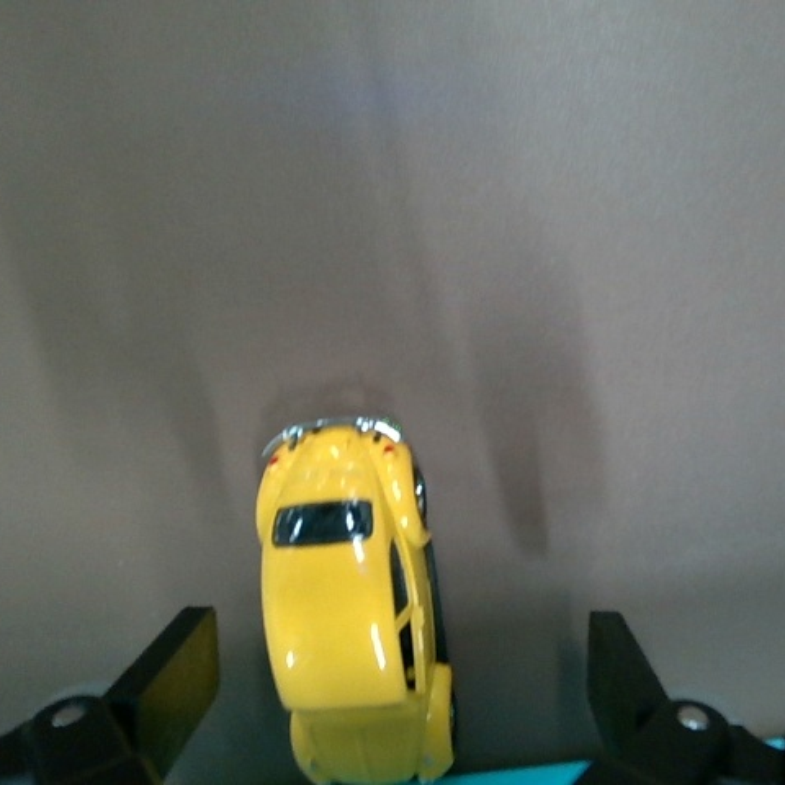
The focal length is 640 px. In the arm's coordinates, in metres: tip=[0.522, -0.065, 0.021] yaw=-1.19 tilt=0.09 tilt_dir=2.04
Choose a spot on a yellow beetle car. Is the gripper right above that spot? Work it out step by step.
Yellow beetle car: pixel (350, 596)
Going straight down, the gripper lands at: (410, 620)
Error right in the picture ≈ -0.015 m
Error up in the picture ≈ 0.009 m
Picture right, in the arm's axes = (cos(yaw), sin(yaw)) = (cos(-1.19), sin(-1.19)) = (0.372, -0.928)
Picture up, in the arm's axes = (-sin(yaw), cos(yaw)) = (0.928, 0.372)
Move = error right × picture right + error up × picture up = -0.015 × (0.372, -0.928) + 0.009 × (0.928, 0.372) = (0.003, 0.017) m
Target = tip + move = (0.522, -0.065) + (0.003, 0.017) = (0.525, -0.048) m
Length of the move = √(0.003² + 0.017²) = 0.017 m
Lined up (within 0.02 m)? 0.017 < 0.02, so yes
